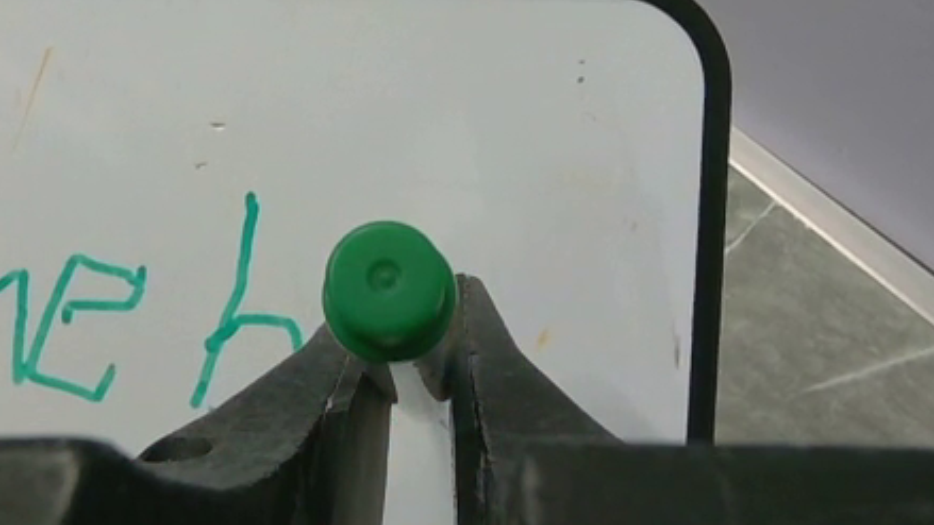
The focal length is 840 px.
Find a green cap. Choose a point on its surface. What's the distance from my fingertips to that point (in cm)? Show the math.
Where the fingertips would meet: at (423, 299), depth ≈ 14.9 cm
Green cap: at (390, 283), depth ≈ 9.4 cm
Ahead = object depth − fingertip depth = 9.4 − 14.9 = -5.5 cm
Right of the fingertips ≈ -0.2 cm
Down from the fingertips ≈ -0.9 cm
Total distance = √(ahead² + right² + down²) = √((-5.5)² + (-0.2)² + (-0.9)²) = 5.6 cm
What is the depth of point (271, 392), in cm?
9.4
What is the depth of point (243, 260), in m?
0.194
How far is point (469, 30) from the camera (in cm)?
18.8
